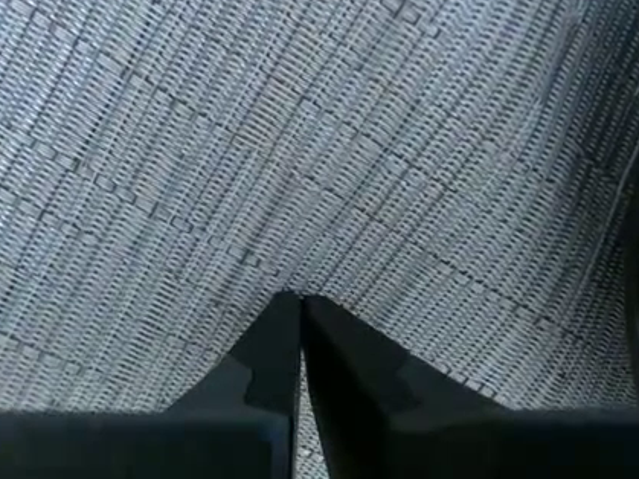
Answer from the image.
Let me know the depth of the point at (252, 130). Around 8.9 centimeters.
Depth to the point at (192, 366), please. Around 9.7 centimeters.
Find the distance between the point at (533, 127) and the camera. Around 10.4 centimeters.
Let me know the depth of the point at (49, 365). Around 8.9 centimeters.
The point at (572, 202) and the point at (127, 287): which of them is farther from the lens? The point at (572, 202).
Give the depth of the point at (52, 377) relative to the camera. Around 9.0 centimeters.
